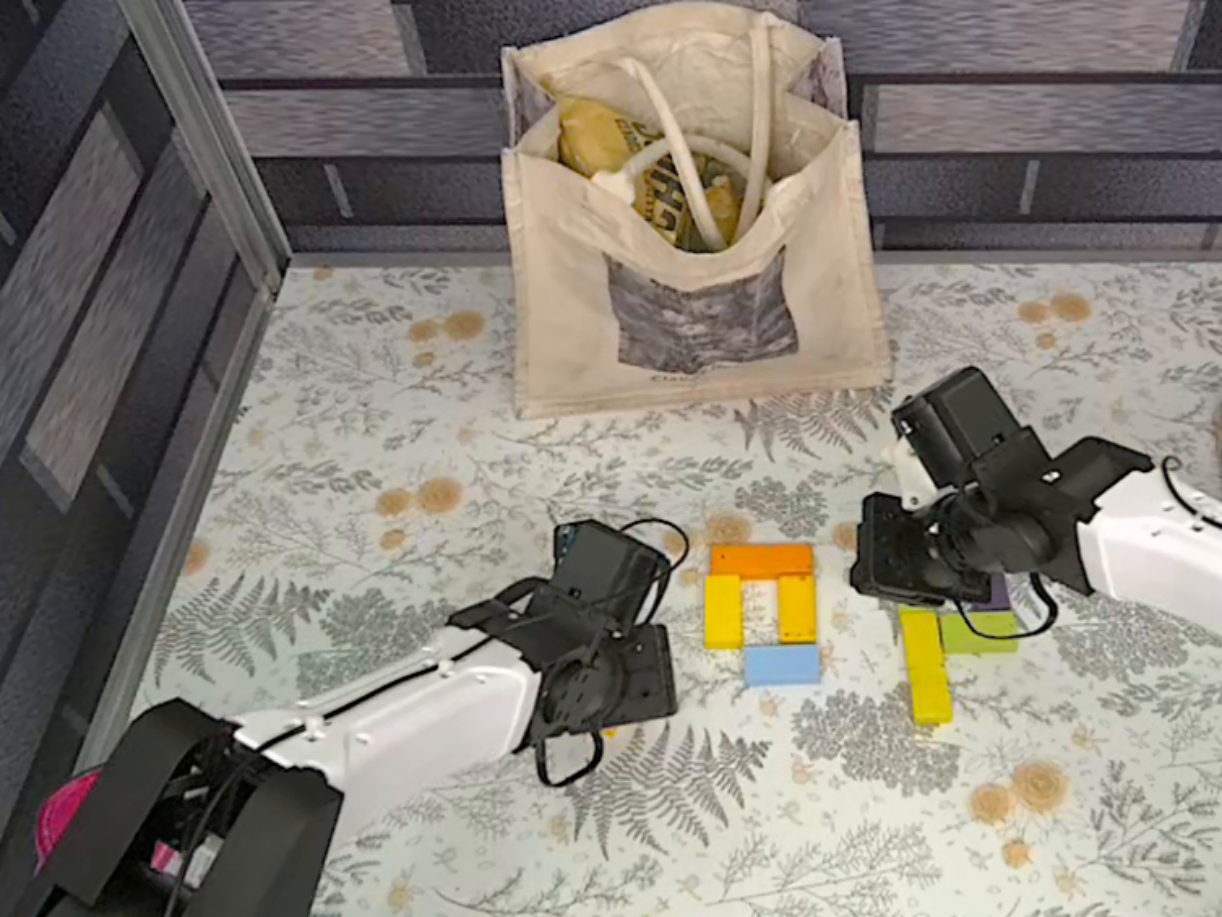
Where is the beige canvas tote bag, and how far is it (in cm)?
(690, 198), 97.4 cm
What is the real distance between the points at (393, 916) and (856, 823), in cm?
33.5
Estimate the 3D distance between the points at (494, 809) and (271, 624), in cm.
25.8
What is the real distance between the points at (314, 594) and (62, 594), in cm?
18.4
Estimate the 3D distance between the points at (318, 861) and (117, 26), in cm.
81.6
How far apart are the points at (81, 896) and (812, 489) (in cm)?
68.4
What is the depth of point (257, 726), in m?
0.498
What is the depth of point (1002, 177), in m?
1.209
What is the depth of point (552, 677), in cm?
65.6
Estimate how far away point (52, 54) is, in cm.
90.6
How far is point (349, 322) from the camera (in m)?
1.184
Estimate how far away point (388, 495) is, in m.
1.055
